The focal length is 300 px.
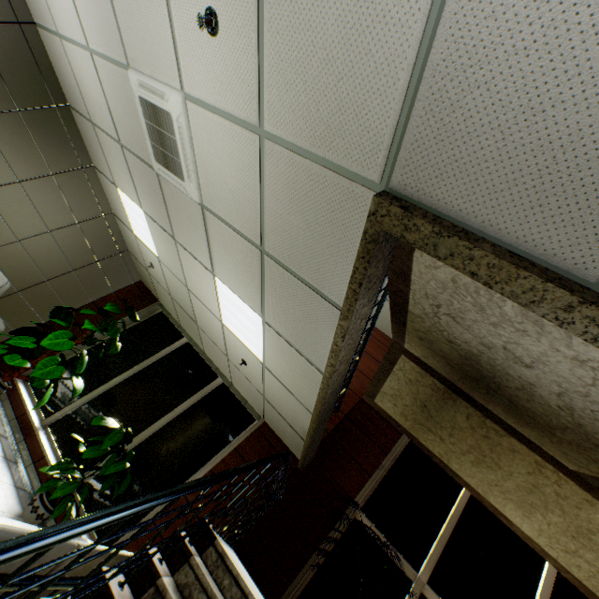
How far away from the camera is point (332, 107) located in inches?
61.9

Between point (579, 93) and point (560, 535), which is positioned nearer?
point (579, 93)

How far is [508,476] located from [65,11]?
8.14 metres

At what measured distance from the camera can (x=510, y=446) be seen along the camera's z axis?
4027 mm

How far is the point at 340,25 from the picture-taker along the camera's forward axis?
4.44 feet

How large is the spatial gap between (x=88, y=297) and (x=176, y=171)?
18.4 ft

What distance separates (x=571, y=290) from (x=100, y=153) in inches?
249

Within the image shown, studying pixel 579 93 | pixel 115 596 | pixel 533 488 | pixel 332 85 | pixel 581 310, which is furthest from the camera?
pixel 533 488

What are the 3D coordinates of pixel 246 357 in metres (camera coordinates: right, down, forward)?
(-0.81, 0.88, 4.60)

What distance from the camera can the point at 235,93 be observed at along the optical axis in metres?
2.04

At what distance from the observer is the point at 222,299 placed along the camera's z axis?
13.7 feet

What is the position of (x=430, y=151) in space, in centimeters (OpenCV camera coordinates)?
(58, -66, 133)

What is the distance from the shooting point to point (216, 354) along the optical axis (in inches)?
231

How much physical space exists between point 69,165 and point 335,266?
235 inches

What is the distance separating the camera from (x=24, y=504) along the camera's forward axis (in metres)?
4.16

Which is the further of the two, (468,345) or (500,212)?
(468,345)

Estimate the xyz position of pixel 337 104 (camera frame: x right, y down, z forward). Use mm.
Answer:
(196, -1008, 1547)

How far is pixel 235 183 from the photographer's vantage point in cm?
257

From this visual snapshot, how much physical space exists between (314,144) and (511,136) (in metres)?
1.01

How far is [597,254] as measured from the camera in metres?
1.09

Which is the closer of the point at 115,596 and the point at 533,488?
the point at 115,596

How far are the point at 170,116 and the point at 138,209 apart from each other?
2.72 m

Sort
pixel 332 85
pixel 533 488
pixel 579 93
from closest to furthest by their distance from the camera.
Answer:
pixel 579 93 < pixel 332 85 < pixel 533 488
